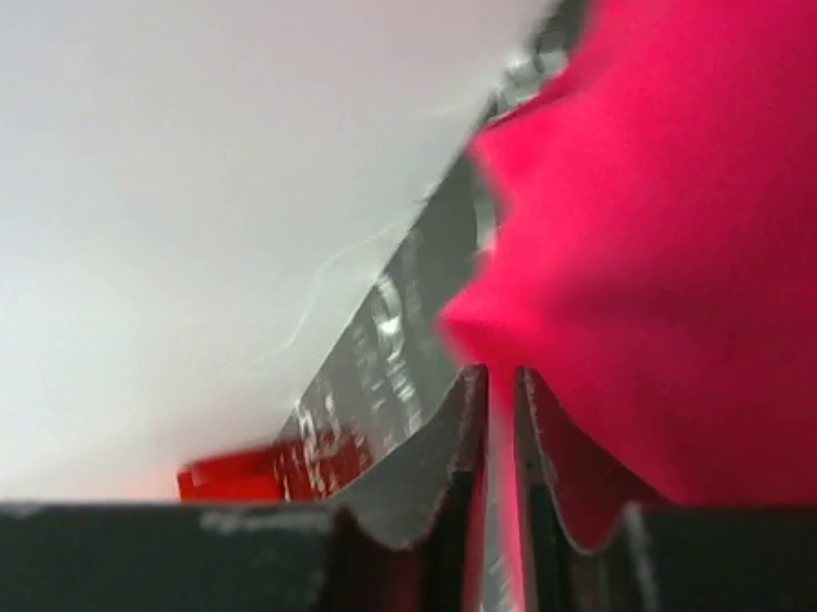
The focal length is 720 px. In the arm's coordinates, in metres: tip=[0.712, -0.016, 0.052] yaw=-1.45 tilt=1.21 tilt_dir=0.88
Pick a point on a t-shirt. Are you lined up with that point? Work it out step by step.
T-shirt: at (794, 189)
Going straight down, the gripper lands at: (583, 368)
Gap right in the image ~ 0.050 m
Gap up in the image ~ 0.038 m
Image right, in the arm's axes = (cos(yaw), sin(yaw)) = (cos(-1.45), sin(-1.45)) = (0.121, -0.993)
Image up, in the arm's axes = (-sin(yaw), cos(yaw)) = (0.993, 0.121)
Move = gap right * image right + gap up * image up = 0.050 * (0.121, -0.993) + 0.038 * (0.993, 0.121) = (0.044, -0.045) m
Target = tip + move = (0.712, -0.016) + (0.044, -0.045) = (0.756, -0.061) m
Distance to move = sqrt(0.044**2 + (-0.045)**2) = 0.063 m
Lined up (within 0.02 m)? 0.063 >= 0.02, so no
